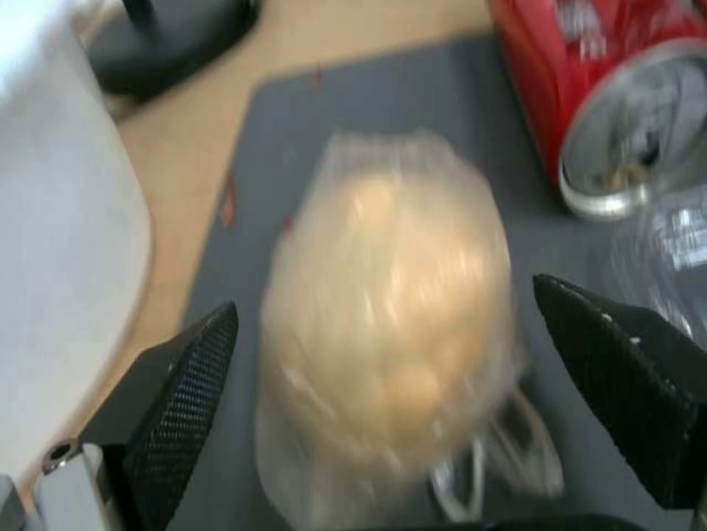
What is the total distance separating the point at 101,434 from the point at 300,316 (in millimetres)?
50

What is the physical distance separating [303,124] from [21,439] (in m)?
0.184

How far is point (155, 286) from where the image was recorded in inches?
7.35

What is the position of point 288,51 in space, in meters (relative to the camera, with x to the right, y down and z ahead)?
(-0.053, -0.137, 0.299)

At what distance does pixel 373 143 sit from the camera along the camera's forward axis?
0.213 m

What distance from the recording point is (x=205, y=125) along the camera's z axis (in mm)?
262

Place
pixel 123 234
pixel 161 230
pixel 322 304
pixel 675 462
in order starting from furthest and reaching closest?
pixel 161 230 → pixel 123 234 → pixel 322 304 → pixel 675 462

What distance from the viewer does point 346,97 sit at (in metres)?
0.246

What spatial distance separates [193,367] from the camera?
0.090 m

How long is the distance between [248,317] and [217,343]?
0.200 feet

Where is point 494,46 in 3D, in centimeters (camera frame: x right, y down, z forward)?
(9.8, -11.5, 24.4)

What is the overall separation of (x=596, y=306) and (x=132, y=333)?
7.28 inches

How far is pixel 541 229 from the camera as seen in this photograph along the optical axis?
0.523 ft

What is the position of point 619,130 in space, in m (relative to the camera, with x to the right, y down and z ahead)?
(0.096, -0.037, 0.127)

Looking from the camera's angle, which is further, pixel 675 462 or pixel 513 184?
pixel 513 184

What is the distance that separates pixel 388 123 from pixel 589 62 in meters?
0.112

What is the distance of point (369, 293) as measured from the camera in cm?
9.3

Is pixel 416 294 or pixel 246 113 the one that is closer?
pixel 416 294

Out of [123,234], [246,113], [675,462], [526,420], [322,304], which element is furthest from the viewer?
[246,113]

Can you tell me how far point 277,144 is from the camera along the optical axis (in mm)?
233

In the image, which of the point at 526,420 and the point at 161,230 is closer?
the point at 526,420

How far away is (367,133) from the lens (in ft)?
0.723

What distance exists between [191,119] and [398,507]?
9.87 inches
